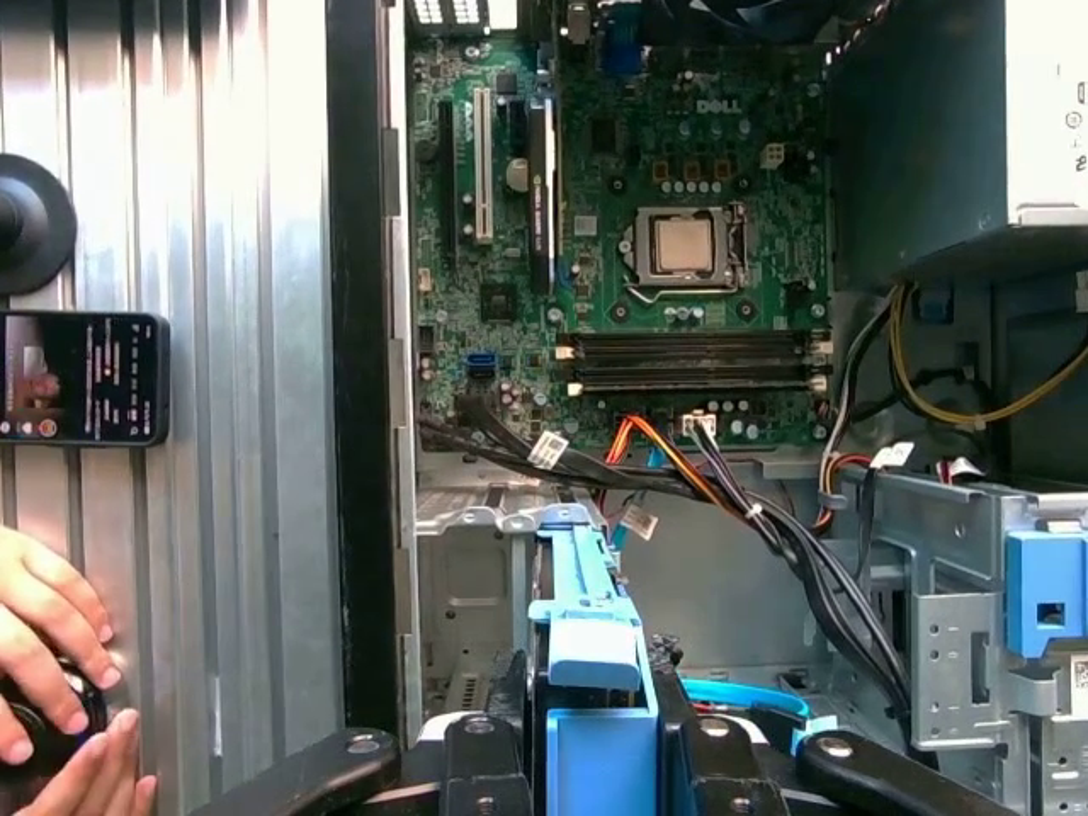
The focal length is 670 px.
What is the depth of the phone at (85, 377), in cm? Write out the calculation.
Actual size ~ 7.9 cm
Edge pixels: (85, 313), (85, 446)
Size in the image = 446 - 313 = 133 px
Depth = focal length * actual size / size in the image = 670 * 7.9 / 133 = 39.8 cm
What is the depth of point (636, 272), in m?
0.40
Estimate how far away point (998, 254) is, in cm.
31.0
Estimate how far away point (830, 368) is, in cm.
38.5
